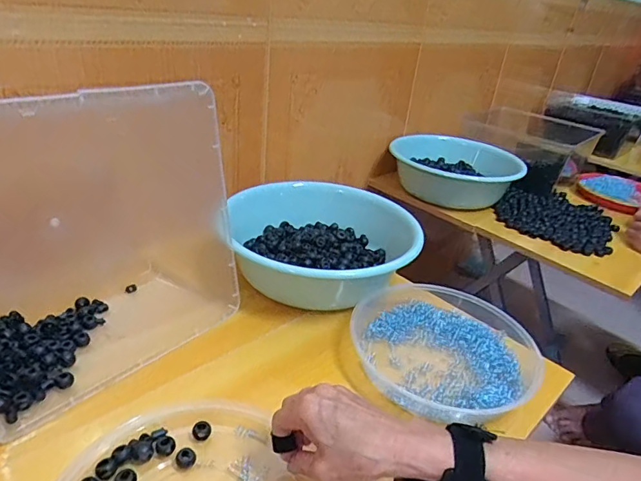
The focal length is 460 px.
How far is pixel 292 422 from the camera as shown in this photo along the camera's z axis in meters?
0.38

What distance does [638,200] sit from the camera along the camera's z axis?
113.5 centimetres

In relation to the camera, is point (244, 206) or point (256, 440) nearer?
point (256, 440)

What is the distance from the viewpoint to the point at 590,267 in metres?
0.86

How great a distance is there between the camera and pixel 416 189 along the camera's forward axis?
997mm

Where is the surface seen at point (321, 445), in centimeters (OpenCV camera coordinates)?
(0.1, 16.0, 35.8)

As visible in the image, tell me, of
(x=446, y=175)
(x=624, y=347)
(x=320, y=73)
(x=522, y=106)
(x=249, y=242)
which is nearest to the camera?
(x=249, y=242)

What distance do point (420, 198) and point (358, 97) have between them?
30.9 centimetres

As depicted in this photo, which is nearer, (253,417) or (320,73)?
(253,417)

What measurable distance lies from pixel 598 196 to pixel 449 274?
2.118ft

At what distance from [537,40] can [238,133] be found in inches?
46.01

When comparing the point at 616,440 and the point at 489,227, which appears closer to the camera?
the point at 616,440

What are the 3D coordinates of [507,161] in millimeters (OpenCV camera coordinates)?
(447, -189, 1097)

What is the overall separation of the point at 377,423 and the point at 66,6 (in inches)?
22.54

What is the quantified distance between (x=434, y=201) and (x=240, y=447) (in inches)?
27.05

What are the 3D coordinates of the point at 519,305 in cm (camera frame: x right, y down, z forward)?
(64.4, 21.0, 148.3)

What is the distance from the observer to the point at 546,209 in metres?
1.03

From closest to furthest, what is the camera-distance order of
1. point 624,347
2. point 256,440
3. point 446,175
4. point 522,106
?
point 256,440, point 446,175, point 624,347, point 522,106

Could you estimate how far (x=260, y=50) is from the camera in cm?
73.6

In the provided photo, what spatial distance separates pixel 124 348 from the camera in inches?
21.56

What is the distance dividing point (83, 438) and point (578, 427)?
3.629 feet

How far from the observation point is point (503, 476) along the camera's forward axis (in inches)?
12.86

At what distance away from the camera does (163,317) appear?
0.61 metres
